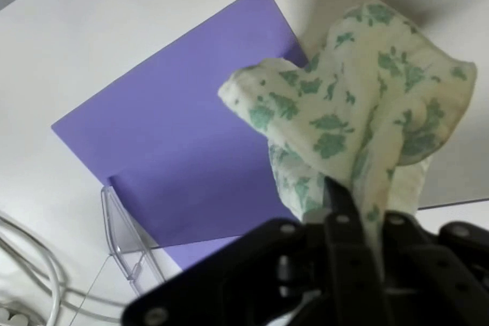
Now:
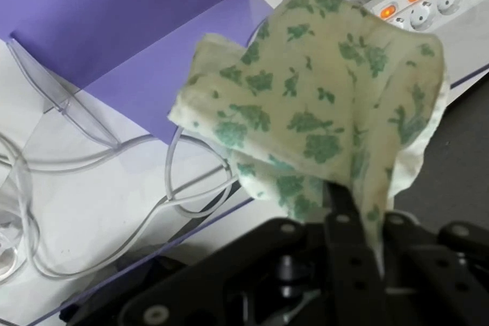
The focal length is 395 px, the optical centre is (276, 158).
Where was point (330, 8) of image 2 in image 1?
moved
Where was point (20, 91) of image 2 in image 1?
[93, 228]
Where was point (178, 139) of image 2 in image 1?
hidden
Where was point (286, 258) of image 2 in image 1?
on the gripper
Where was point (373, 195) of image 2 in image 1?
on the gripper
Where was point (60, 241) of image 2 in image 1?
out of view
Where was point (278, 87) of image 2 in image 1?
moved
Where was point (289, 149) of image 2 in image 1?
moved
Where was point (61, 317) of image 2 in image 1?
out of view
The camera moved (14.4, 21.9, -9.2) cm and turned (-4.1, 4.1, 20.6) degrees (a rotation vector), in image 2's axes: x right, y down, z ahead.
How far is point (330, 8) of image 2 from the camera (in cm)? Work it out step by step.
Same point in image 1: it moved, so can't triangulate
Depth by eye ≈ 17.5 cm
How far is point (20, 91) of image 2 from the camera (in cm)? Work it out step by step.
Same point in image 1: (93, 228)
Lens distortion: small
Corrected for the turn = (93, 228) rotated by (4.1, -4.1, -20.6) degrees = (94, 267)
Parallax in y = 267 - 91 = 176 px
Pixels from centre = 267 - 158 = 109 px
Depth = (focal length × move down - pixels from centre × move ahead) / parallax = (395 × 21.9 - 109 × (-9.2)) / 176 = (8650.5 - (-1002.8)) / 176 = 9653.3 / 176 = 54.8 cm
